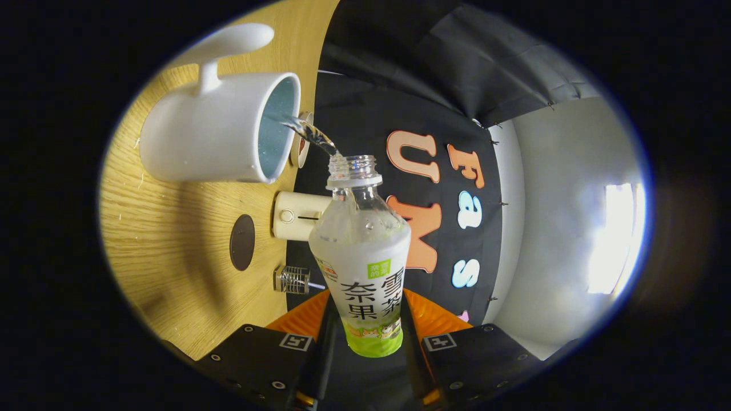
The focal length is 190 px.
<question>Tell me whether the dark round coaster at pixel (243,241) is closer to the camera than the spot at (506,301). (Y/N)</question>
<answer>Y</answer>
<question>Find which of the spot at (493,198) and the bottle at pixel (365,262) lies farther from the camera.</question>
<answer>spot at (493,198)</answer>
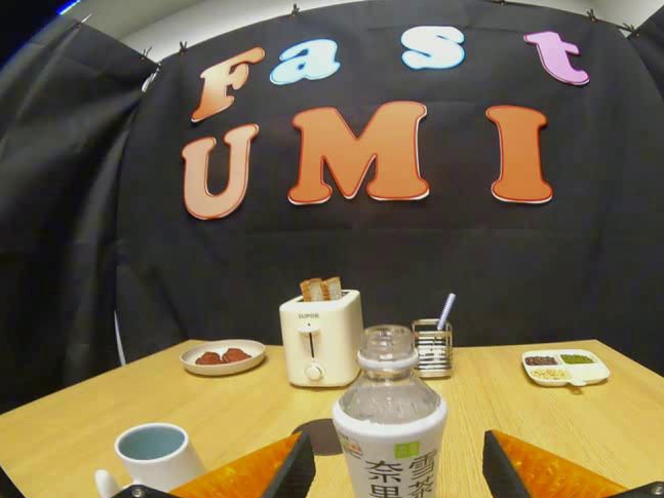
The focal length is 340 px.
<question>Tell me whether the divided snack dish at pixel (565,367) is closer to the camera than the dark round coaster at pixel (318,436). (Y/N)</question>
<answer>N</answer>
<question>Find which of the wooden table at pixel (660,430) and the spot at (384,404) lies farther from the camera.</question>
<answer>wooden table at pixel (660,430)</answer>
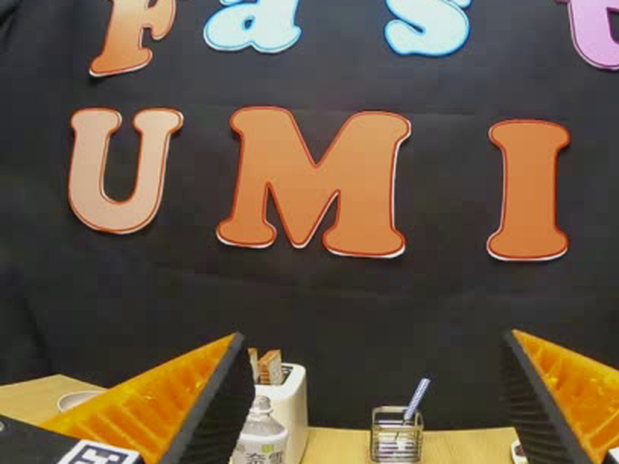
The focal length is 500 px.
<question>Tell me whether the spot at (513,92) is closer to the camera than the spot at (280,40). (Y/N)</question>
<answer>Y</answer>
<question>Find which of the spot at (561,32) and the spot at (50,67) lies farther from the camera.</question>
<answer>spot at (50,67)</answer>
